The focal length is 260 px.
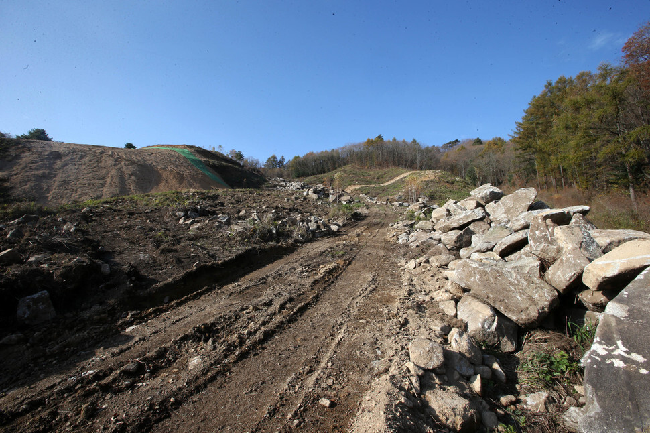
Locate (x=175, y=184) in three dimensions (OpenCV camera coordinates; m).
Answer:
(-10.55, -2.24, 18.58)

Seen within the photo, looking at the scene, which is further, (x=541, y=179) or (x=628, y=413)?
(x=541, y=179)

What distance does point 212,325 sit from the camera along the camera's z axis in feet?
11.7

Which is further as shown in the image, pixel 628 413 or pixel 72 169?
pixel 72 169

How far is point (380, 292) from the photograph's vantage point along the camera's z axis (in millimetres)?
4742

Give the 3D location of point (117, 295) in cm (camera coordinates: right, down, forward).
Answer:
(-337, 128, 429)

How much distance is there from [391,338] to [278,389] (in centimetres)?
150

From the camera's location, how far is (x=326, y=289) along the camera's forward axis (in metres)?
4.90

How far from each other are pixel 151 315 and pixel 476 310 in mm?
4707

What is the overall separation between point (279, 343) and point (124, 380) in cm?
157

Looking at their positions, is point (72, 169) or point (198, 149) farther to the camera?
point (198, 149)

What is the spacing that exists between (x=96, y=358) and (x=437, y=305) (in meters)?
4.51

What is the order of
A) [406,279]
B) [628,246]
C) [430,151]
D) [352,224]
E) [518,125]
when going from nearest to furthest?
[628,246], [406,279], [352,224], [518,125], [430,151]

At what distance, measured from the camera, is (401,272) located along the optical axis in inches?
228

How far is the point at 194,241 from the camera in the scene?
21.7 feet

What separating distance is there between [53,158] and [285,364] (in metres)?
22.3

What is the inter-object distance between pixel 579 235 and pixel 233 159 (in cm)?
3876

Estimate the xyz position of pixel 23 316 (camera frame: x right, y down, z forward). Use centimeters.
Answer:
(-404, 134, 353)

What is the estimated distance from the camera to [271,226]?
7965mm

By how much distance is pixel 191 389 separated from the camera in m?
2.51

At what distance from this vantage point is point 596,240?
380cm

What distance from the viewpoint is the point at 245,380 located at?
2627 mm

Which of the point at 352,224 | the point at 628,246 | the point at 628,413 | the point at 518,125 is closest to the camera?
the point at 628,413
